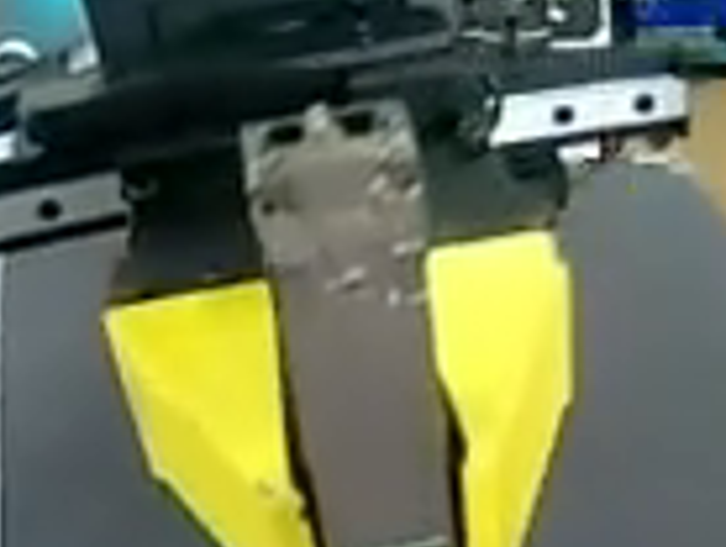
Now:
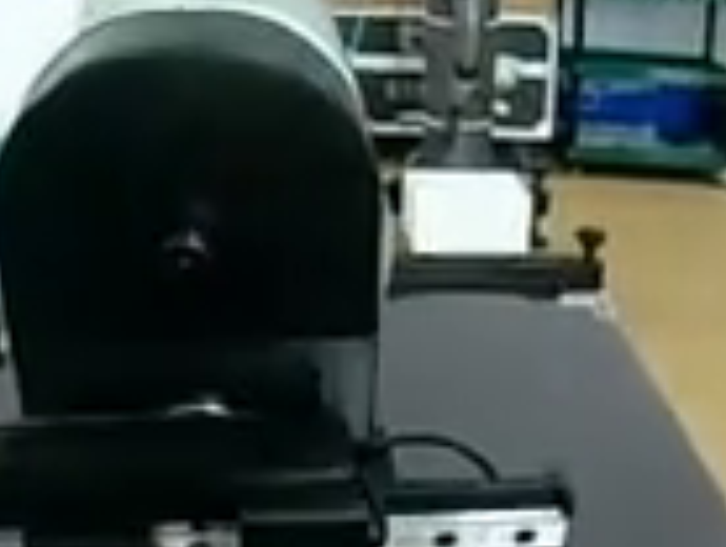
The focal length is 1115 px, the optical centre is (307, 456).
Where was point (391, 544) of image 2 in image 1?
moved
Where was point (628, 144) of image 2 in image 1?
[688, 45]
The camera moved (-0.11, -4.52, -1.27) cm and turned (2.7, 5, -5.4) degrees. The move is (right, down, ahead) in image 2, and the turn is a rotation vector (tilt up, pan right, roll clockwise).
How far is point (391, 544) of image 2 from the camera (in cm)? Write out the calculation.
In image 1: it moved, so can't triangulate
Estimated depth: about 19.9 cm
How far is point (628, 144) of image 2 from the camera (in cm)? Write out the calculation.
In image 1: (688, 45)
Lens distortion: too large to triangulate
Estimated depth: about 368.4 cm
